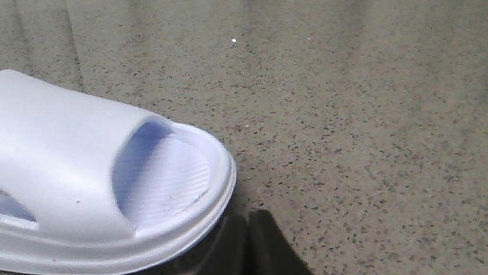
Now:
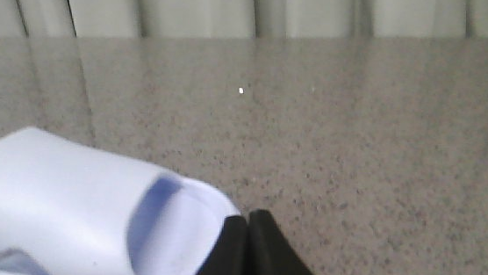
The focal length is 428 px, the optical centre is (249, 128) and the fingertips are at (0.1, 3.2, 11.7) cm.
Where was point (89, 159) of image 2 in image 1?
[72, 101]
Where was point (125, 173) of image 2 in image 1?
[110, 115]
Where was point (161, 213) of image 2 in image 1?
[150, 155]
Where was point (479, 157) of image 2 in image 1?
[478, 103]
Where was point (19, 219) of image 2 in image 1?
out of view
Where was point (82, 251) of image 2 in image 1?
[64, 191]
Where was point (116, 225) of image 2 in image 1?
[100, 165]
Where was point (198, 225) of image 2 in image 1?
[189, 167]
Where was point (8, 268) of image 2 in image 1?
out of view
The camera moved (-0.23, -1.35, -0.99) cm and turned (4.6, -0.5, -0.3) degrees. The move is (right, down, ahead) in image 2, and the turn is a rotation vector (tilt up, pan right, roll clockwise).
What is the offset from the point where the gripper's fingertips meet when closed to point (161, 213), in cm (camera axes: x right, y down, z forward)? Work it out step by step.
In image 1: (150, 155)
Lens distortion: small
Without the rotation = (150, 155) rotated by (-4.6, 0.5, 0.3) degrees = (153, 189)
Disparity in y = 189 - 213 = -24 px
Pixels from centre = 189 - 128 = 61 px
Depth = (focal length × move down - pixels from centre × move ahead) / disparity = (428 × (-1.35) - 61 × (-0.99)) / (-24) = (-577.8 - (-60.39)) / (-24) = -517.41 / (-24) = 21.6 cm
Right of the camera = (x - centre x) × depth / focal length = (161 - 249) × 21.6 / 428 = -4.4 cm
Down from the camera = (y - centre y) × depth / focal length = (213 - 128) × 21.6 / 428 = 4.3 cm
From the fingertips = (right, down, depth) - fingertips = (-4.4, 4.3, 21.6) - (0.1, 3.2, 11.7) = (-4.5, 1.1, 9.9) cm
Between the fingers? no
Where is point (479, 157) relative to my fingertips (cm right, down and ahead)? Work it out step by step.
In image 1: (478, 103)
Lens distortion: small
Without the rotation = (478, 103) rotated by (-4.6, 0.5, 0.3) degrees = (483, 139)
Disparity in y = 139 - 157 = -18 px
Pixels from centre = 139 - 128 = 11 px
Depth = (focal length × move down - pixels from centre × move ahead) / disparity = (428 × (-1.35) - 11 × (-0.99)) / (-18) = (-577.8 - (-10.89)) / (-18) = -566.91 / (-18) = 31.5 cm
Right of the camera = (x - centre x) × depth / focal length = (479 - 249) × 31.5 / 428 = 16.9 cm
Down from the camera = (y - centre y) × depth / focal length = (157 - 128) × 31.5 / 428 = 2.1 cm
From the fingertips = (right, down, depth) - fingertips = (16.9, 2.1, 31.5) - (0.1, 3.2, 11.7) = (16.8, -1.1, 19.8) cm
Between the fingers? no
